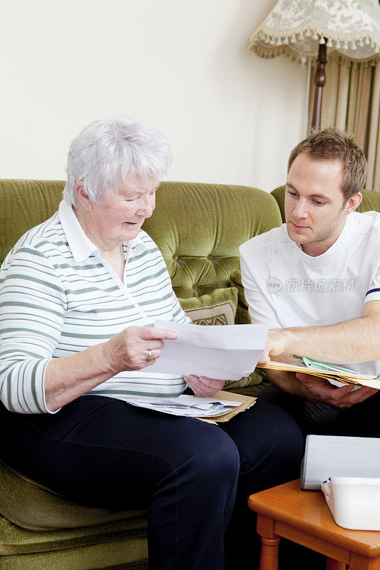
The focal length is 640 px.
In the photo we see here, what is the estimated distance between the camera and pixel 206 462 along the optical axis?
1.17 meters

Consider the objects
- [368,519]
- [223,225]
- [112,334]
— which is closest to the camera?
[368,519]

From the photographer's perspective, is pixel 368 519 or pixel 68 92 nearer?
pixel 368 519

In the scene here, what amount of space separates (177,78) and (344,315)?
1382 mm

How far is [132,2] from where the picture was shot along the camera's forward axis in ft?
8.11

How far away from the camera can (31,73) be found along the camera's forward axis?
2.25 metres

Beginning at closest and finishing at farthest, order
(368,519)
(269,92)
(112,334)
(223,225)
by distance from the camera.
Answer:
(368,519) < (112,334) < (223,225) < (269,92)

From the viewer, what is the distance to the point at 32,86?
2.26 metres

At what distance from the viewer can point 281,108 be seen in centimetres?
303

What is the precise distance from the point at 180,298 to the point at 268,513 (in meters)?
0.95

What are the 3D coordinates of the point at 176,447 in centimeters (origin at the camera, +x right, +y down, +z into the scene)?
(-2, 30, 117)

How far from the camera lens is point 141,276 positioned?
152cm

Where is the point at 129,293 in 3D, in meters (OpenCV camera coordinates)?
(-0.14, 0.02, 1.45)

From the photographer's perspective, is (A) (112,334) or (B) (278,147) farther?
(B) (278,147)

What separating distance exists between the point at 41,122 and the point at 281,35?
1.03 m

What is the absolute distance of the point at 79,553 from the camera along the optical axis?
4.50 feet

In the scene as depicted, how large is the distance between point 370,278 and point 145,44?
1407 mm

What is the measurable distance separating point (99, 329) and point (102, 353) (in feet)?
0.64

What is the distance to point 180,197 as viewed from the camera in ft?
7.01

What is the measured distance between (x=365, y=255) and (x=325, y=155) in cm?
29

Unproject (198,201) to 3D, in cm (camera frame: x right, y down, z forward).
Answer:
(3, -28, 217)

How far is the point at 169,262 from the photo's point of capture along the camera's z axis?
2074mm

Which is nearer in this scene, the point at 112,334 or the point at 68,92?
the point at 112,334
